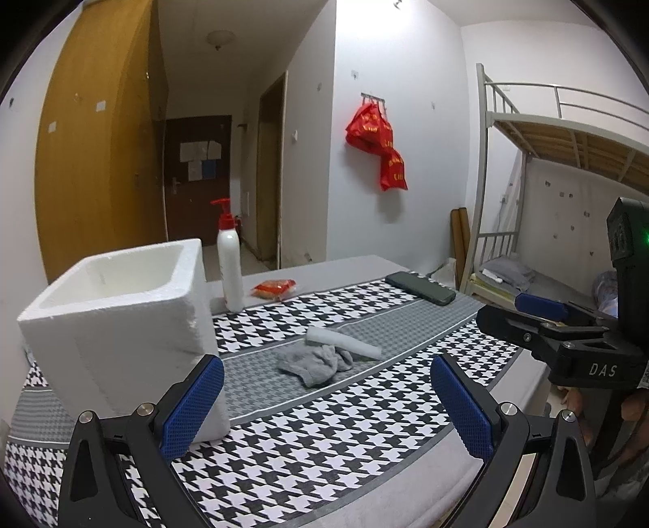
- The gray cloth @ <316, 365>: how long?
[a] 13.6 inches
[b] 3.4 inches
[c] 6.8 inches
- [b] 3.4 inches
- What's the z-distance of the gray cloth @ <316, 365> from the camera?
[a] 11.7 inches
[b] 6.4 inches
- [a] 11.7 inches
